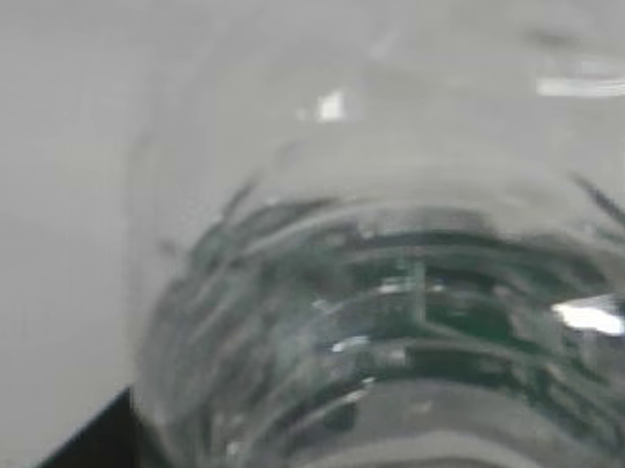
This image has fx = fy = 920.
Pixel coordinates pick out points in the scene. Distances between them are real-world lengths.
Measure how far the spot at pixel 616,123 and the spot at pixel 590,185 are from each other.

5.1 cm

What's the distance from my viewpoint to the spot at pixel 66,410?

20.7 cm

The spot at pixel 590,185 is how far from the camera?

29.1 cm

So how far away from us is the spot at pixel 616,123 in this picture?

33.0 cm

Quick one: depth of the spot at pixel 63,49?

37.3 cm

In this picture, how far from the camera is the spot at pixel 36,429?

20.3 cm

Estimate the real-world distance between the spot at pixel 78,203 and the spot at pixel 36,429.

8.9 cm

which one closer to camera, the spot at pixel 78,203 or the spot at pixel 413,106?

the spot at pixel 78,203

